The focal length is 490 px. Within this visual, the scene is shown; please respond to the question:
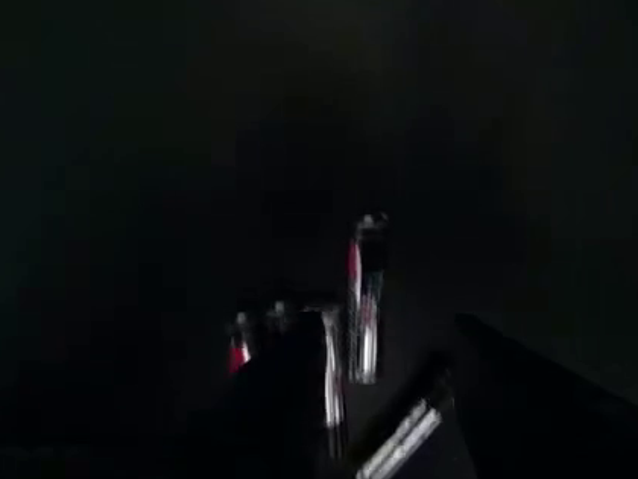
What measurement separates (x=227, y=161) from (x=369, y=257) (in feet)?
0.148

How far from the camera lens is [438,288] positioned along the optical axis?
0.455 ft

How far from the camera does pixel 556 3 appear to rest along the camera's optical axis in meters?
0.123

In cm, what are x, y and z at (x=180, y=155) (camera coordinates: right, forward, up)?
(-3.6, 12.8, 2.1)

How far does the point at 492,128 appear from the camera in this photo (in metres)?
0.130

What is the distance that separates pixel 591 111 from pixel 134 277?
0.430ft

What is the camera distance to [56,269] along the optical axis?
5.24 inches

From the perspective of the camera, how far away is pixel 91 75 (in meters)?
0.123

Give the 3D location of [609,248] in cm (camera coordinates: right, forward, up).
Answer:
(8.4, 13.9, -0.3)

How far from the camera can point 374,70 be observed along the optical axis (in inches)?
4.92

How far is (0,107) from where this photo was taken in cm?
12.4

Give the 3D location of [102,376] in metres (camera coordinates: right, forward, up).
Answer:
(-0.061, 0.140, -0.039)

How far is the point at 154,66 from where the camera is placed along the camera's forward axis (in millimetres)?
123

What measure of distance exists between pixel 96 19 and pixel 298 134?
5.5cm

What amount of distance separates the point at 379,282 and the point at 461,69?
0.195 feet

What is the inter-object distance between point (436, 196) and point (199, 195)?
0.063 m

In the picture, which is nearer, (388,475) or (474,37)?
(474,37)

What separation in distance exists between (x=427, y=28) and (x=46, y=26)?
0.093 meters

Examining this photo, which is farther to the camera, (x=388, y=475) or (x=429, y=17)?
(x=388, y=475)

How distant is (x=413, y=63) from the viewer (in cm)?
12.5
